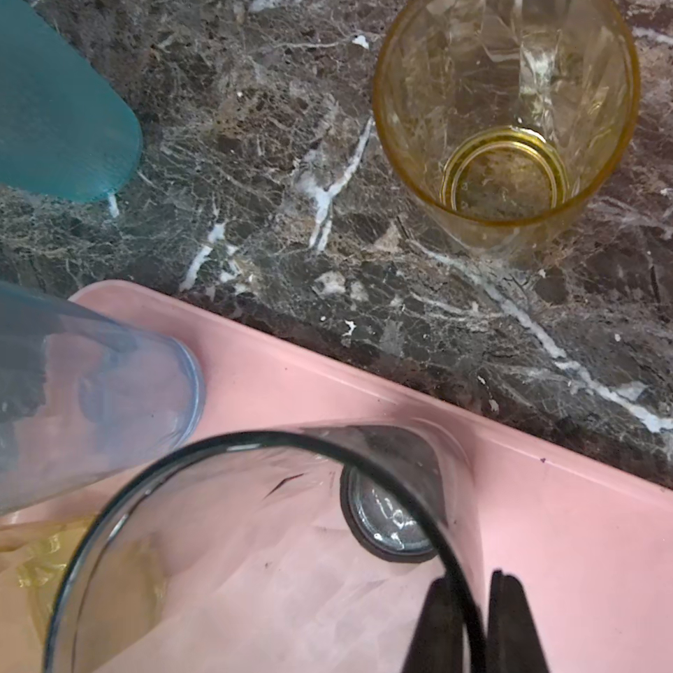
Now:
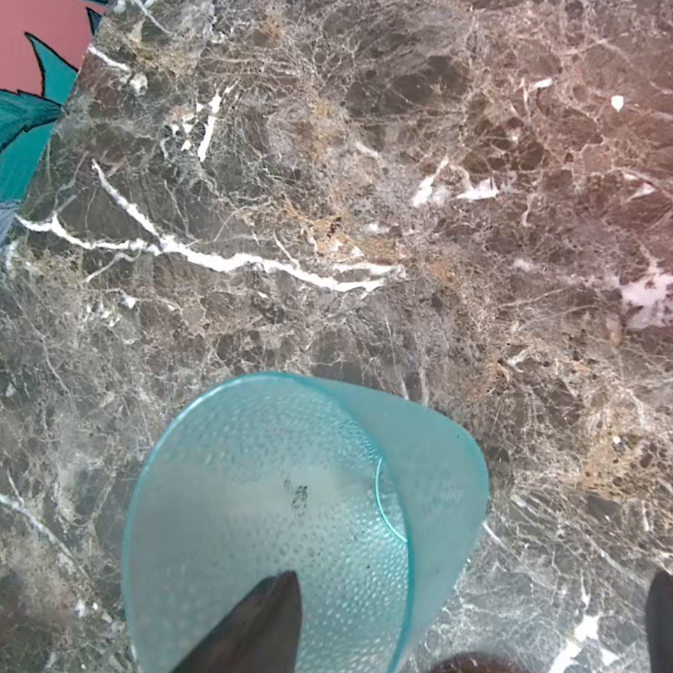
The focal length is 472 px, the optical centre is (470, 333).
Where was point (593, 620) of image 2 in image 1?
[221, 226]
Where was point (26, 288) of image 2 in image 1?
out of view
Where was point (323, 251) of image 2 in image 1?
out of view
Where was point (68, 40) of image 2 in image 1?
out of view
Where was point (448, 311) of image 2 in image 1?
[109, 10]
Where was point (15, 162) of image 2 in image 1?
out of view
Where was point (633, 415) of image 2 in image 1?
[252, 74]
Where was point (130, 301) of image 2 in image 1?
out of view
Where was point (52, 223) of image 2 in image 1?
out of view
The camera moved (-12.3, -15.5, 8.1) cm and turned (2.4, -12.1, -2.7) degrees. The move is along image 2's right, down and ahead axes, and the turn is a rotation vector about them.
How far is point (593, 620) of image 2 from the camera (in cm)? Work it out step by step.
Same point in image 1: (221, 226)
Lens distortion: small, but non-square pixels can throw off triangulation
Depth ≈ 19.0 cm
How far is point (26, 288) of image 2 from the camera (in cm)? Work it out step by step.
Same point in image 1: out of view, so can't triangulate
Depth ≈ 30.9 cm
